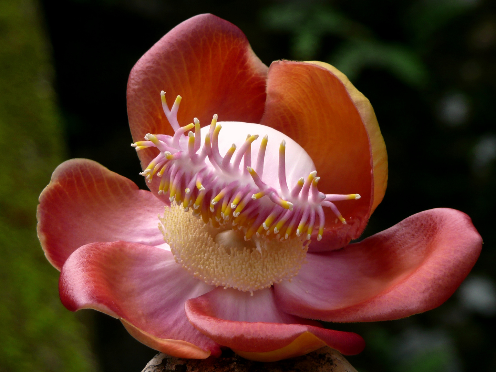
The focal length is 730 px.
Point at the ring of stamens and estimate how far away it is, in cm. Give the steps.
Position in the image: (233, 206)
Edges: (145, 138), (304, 260)
Span in the image = √((304 - 145)² + (260 - 138)²) = 200 px
True span ≈ 3.5 cm
Depth = focal length × true span / span in the image = 730 × 3.5 / 200 = 12.8 cm
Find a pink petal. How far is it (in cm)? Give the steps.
Position in the image: (387, 270)
Edges: (281, 306), (481, 239)
Span in the image = √((481 - 281)² + (306 - 239)²) = 211 px
True span ≈ 4.0 cm
Depth = focal length × true span / span in the image = 730 × 4.0 / 211 = 13.8 cm
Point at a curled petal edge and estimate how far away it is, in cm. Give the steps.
Position in the image: (266, 332)
Edges: (187, 317), (361, 350)
Span in the image = √((361 - 187)² + (350 - 317)²) = 177 px
True span ≈ 2.9 cm
Depth = focal length × true span / span in the image = 730 × 2.9 / 177 = 12.0 cm
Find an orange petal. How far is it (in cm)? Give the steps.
Position in the image: (324, 139)
Edges: (291, 62), (363, 228)
Span in the image = √((363 - 291)² + (228 - 62)²) = 181 px
True span ≈ 3.6 cm
Depth = focal length × true span / span in the image = 730 × 3.6 / 181 = 14.5 cm
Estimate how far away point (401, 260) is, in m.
0.143
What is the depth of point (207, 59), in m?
0.150
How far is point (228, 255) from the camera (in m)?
0.138
